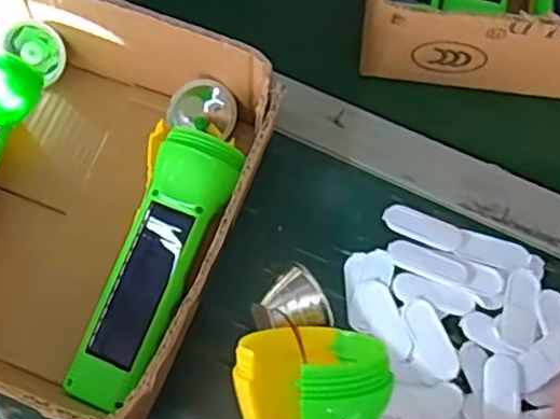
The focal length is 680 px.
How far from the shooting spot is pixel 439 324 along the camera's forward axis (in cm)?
42.2

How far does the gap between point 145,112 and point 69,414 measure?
0.22 m

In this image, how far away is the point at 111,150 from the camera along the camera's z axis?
454 mm

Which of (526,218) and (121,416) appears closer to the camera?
(121,416)

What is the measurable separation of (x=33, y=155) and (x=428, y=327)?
0.28 metres

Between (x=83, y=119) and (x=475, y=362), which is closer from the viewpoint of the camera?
(x=475, y=362)

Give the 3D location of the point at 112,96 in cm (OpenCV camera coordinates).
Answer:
(-11.6, -7.9, 46.7)

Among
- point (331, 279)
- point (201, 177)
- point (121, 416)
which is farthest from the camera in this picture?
point (331, 279)

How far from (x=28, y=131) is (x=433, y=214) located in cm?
27.7

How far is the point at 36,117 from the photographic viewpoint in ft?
1.51

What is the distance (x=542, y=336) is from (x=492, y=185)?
10.2cm

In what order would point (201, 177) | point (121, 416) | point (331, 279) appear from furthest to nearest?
point (331, 279)
point (201, 177)
point (121, 416)

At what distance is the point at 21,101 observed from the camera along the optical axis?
0.43 metres

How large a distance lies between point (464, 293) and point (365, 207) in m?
0.08

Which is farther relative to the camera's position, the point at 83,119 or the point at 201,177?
the point at 83,119

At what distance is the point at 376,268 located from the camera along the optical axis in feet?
1.43

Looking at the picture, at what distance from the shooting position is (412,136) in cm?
47.6

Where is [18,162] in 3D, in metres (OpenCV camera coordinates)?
(-0.177, -0.032, 0.449)

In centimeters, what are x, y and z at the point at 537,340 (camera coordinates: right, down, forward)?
(15.1, 7.8, 41.6)

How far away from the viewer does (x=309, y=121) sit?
1.535 feet

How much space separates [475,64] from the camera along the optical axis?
1.514 ft

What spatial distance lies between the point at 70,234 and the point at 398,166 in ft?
0.72

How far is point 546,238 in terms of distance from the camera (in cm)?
44.8
